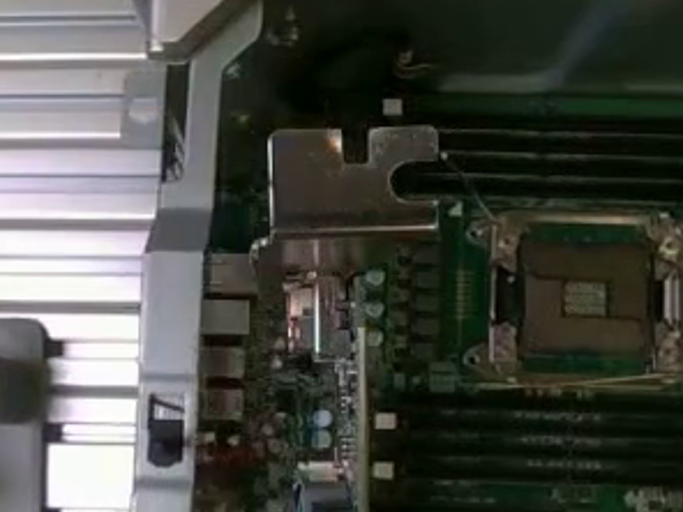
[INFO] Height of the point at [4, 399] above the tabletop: 0.025m.
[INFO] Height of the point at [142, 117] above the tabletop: 0.147m.
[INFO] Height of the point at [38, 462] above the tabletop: 0.000m.
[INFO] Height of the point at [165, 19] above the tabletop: 0.159m.
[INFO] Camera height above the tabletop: 0.408m.
